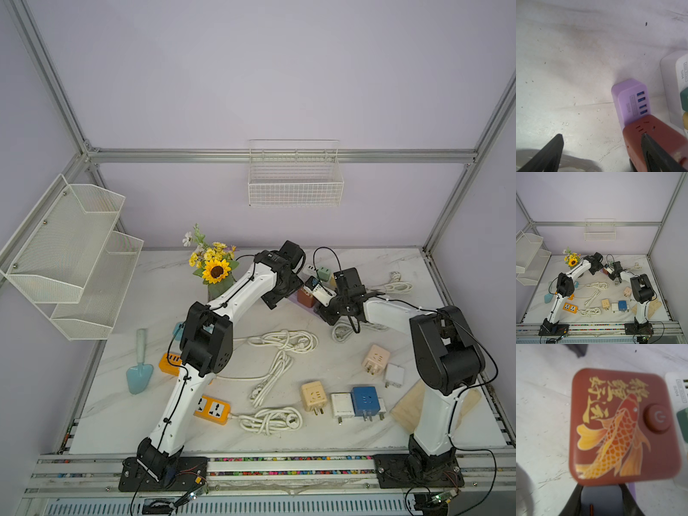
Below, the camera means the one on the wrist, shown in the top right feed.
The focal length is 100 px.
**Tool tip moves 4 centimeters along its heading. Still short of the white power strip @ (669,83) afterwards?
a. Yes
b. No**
a

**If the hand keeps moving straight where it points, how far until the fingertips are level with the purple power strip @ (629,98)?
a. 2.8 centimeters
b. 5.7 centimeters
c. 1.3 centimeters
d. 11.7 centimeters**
b

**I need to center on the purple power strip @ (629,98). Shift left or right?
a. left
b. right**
b

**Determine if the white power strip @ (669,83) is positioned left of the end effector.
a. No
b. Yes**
a

